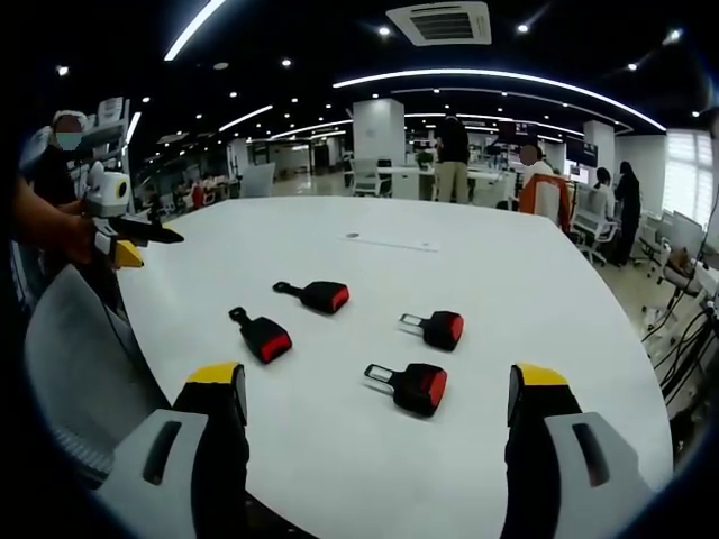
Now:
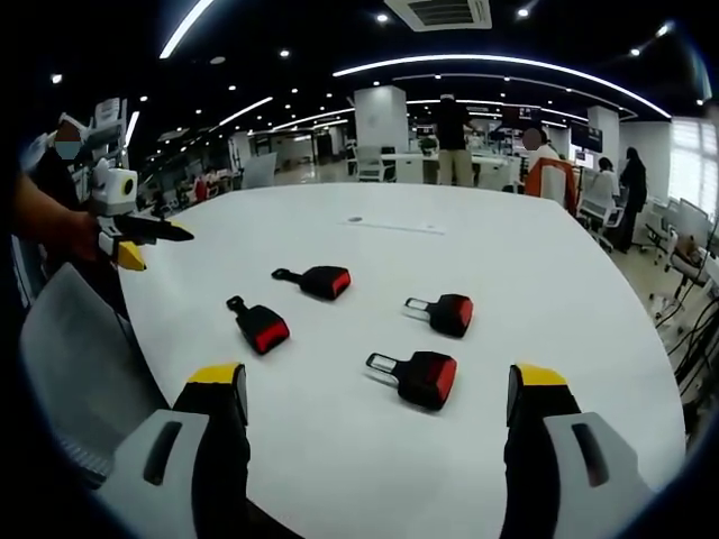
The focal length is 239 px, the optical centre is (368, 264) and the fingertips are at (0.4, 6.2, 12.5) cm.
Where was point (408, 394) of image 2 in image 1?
[403, 402]
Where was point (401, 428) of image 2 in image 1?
[396, 433]
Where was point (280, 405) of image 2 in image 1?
[282, 411]
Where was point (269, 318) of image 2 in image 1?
[272, 329]
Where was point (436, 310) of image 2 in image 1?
[429, 326]
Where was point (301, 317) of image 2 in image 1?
[302, 329]
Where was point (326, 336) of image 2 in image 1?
[326, 348]
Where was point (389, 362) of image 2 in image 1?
[385, 372]
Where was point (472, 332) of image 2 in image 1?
[462, 346]
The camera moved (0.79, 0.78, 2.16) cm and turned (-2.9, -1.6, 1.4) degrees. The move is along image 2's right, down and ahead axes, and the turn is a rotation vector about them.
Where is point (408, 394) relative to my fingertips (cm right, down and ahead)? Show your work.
Match in image 1: (403, 402)
Lens distortion: too large to triangulate
Depth by eye: about 19.2 cm
Right of the camera: about 3.7 cm
Down from the camera: about 11.8 cm
Offset = (right, down, depth) - fingertips = (3.7, 11.8, 19.2) - (0.4, 6.2, 12.5) = (3.3, 5.6, 6.7) cm
Is that point where the fingertips would close? no
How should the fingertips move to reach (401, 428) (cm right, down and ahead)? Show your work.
Match in image 1: (396, 433)
Lens distortion: too large to triangulate
Depth by eye: about 17.4 cm
Right of the camera: about 3.0 cm
Down from the camera: about 14.5 cm
Offset = (right, down, depth) - fingertips = (3.0, 14.5, 17.4) - (0.4, 6.2, 12.5) = (2.6, 8.3, 4.9) cm
Is that point where the fingertips would close? no
